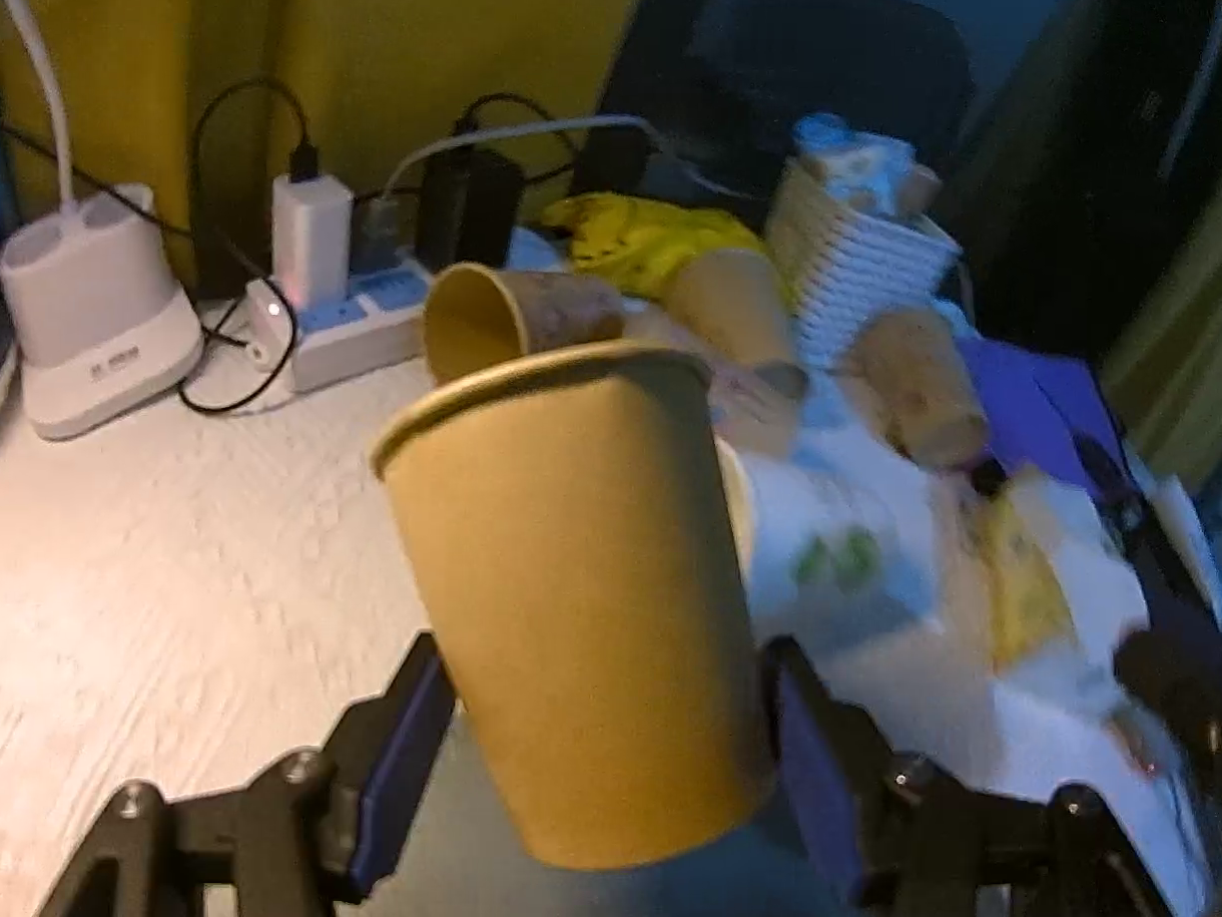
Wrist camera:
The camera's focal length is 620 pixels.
- Find the distance between the power strip and the camera. Report lengths in m. Digits only.
= 0.266
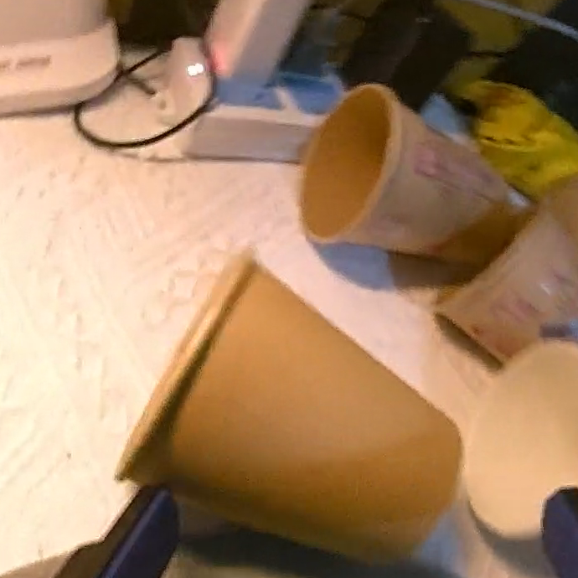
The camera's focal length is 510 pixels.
- Find the distance between the plain brown paper cup at x=273, y=423 and the camera. Report lengths in m. Digits only.
= 0.108
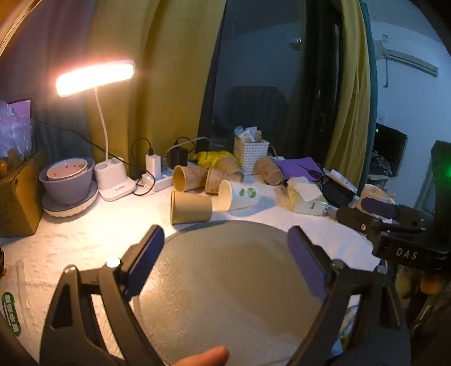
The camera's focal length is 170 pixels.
- Find the distance between the desk lamp and the camera. Report lengths in m. Digits only.
= 0.403
